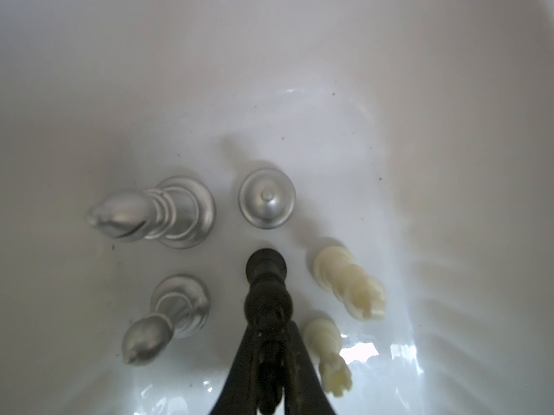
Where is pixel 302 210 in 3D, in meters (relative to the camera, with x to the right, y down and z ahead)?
(0.012, 0.001, 0.109)

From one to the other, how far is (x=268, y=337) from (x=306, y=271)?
0.155ft

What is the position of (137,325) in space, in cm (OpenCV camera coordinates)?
(-4.5, 3.6, 7.5)

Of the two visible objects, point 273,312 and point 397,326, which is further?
point 397,326

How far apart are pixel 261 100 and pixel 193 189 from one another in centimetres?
4.8

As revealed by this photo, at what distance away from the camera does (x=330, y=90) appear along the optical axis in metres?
0.102

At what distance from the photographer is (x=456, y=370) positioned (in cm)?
9.5

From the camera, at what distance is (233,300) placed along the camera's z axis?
10.9cm

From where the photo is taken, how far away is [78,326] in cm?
9.2

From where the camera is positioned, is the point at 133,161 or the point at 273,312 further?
the point at 133,161

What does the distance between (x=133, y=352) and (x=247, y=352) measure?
0.034 meters

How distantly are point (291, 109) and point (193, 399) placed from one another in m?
0.133

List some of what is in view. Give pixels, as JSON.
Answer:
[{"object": "box", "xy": [483, 108]}]

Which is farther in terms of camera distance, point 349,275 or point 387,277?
point 387,277

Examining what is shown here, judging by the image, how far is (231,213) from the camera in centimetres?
10.8

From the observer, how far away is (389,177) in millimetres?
106

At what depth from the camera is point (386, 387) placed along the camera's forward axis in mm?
111

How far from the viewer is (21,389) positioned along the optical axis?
0.071m
